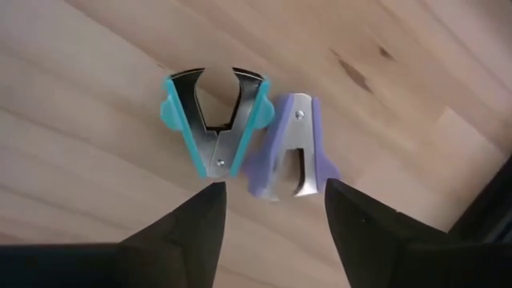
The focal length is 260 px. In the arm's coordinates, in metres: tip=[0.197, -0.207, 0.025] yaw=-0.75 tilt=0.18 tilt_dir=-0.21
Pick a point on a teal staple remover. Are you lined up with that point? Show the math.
Teal staple remover: pixel (218, 144)
Spot straight below the gripper: (267, 170)
Gap right in the picture: about -0.024 m
Gap up in the picture: about 0.014 m
Picture right, in the arm's axes = (cos(yaw), sin(yaw)) = (cos(-0.75), sin(-0.75)) = (0.732, -0.682)
Picture up, in the arm's axes = (-sin(yaw), cos(yaw)) = (0.682, 0.732)
Move = gap right * picture right + gap up * picture up = -0.024 * (0.732, -0.682) + 0.014 * (0.682, 0.732) = (-0.008, 0.027) m
Target = tip + move = (0.197, -0.207) + (-0.008, 0.027) = (0.189, -0.180) m
Length of the move = sqrt((-0.008)^2 + 0.027^2) = 0.028 m
Lined up (within 0.02 m)? 0.028 >= 0.02, so no
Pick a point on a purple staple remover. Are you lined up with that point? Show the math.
Purple staple remover: pixel (294, 132)
Spot straight below the gripper: (267, 170)
Gap right in the picture: about 0.014 m
Gap up in the picture: about 0.019 m
Picture right, in the arm's axes = (cos(yaw), sin(yaw)) = (cos(-0.75), sin(-0.75)) = (0.732, -0.682)
Picture up, in the arm's axes = (-sin(yaw), cos(yaw)) = (0.682, 0.732)
Move = gap right * picture right + gap up * picture up = 0.014 * (0.732, -0.682) + 0.019 * (0.682, 0.732) = (0.023, 0.004) m
Target = tip + move = (0.197, -0.207) + (0.023, 0.004) = (0.220, -0.203) m
Length of the move = sqrt(0.023^2 + 0.004^2) = 0.023 m
Lined up (within 0.02 m)? 0.023 >= 0.02, so no
